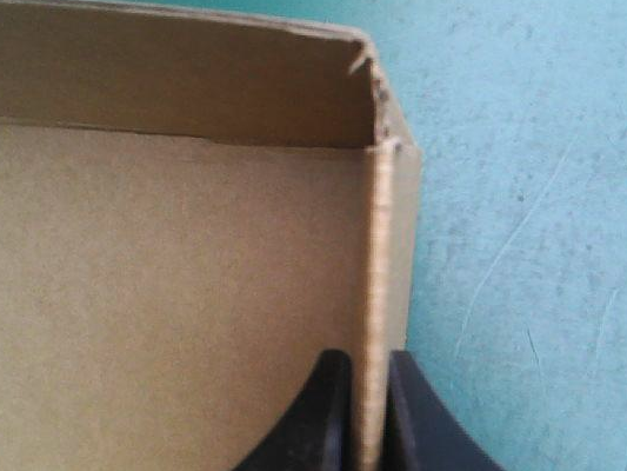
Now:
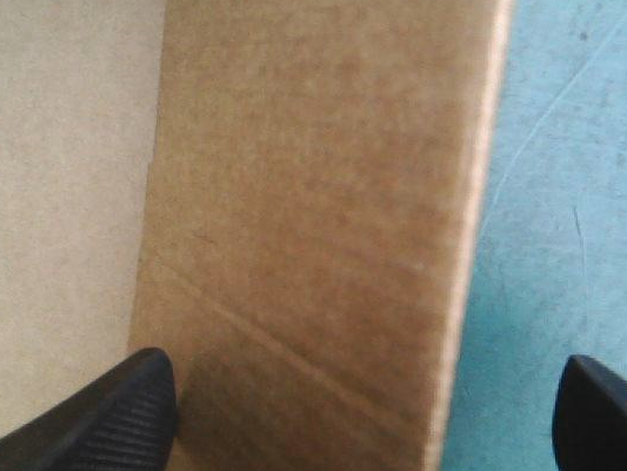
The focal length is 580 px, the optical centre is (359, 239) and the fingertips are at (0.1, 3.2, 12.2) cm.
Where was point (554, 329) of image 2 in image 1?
[523, 435]
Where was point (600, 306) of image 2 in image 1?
[558, 414]
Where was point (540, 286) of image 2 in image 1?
[507, 398]
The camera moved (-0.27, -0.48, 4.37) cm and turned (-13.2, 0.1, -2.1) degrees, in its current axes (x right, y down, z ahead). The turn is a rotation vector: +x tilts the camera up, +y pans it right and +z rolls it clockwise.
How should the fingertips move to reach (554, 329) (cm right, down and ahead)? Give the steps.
In image 1: (523, 435)
Lens distortion: small
With the camera's turn undone = (523, 435) rotated by (13.2, -0.1, 2.1) degrees = (509, 300)
Parallax in x = 509 - 554 = -45 px
Pixels from centre = 509 - 359 = 150 px
Depth = (focal length * move right - pixels from centre * move ahead) / parallax = (580 * (-0.27) - 150 * 4.37) / (-45) = (-156.6 - 655.5) / (-45) = -812.1 / (-45) = 18.0 cm
Right of the camera = (x - centre x) * depth / focal length = (554 - 359) * 18.0 / 580 = 6.1 cm
Down from the camera = (y - centre y) * depth / focal length = (329 - 239) * 18.0 / 580 = 2.8 cm
Offset = (right, down, depth) - fingertips = (6.1, 2.8, 18.0) - (0.1, 3.2, 12.2) = (6.0, -0.4, 5.8) cm
Would the fingertips close on that exact spot? no
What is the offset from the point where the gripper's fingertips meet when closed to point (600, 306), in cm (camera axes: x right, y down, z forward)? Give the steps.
In image 1: (558, 414)
Lens distortion: small
With the camera's turn undone = (558, 414) rotated by (13.2, -0.1, 2.1) degrees = (545, 282)
Parallax in x = 545 - 600 = -55 px
Pixels from centre = 545 - 359 = 186 px
Depth = (focal length * move right - pixels from centre * move ahead) / parallax = (580 * (-0.27) - 186 * 4.37) / (-55) = (-156.6 - 812.82) / (-55) = -969.42 / (-55) = 17.6 cm
Right of the camera = (x - centre x) * depth / focal length = (600 - 359) * 17.6 / 580 = 7.3 cm
Down from the camera = (y - centre y) * depth / focal length = (306 - 239) * 17.6 / 580 = 2.0 cm
Offset = (right, down, depth) - fingertips = (7.3, 2.0, 17.6) - (0.1, 3.2, 12.2) = (7.2, -1.2, 5.4) cm
Would the fingertips close on that exact spot? no
